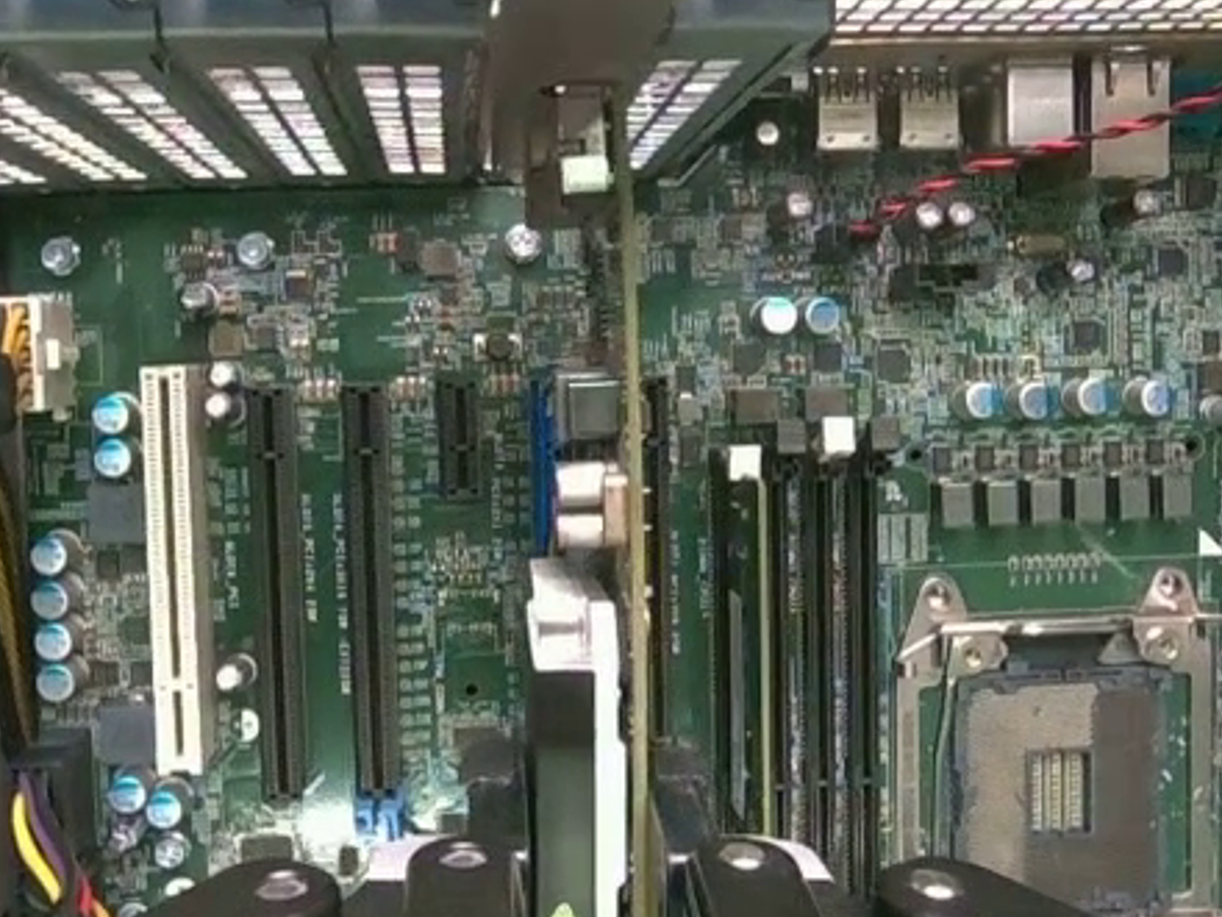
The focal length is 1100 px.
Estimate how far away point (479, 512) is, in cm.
24.4
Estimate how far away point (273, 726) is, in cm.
24.0
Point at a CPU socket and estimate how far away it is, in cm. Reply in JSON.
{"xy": [1056, 771], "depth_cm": 25.3}
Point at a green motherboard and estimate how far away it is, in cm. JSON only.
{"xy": [473, 290], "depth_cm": 24.3}
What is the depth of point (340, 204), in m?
0.24
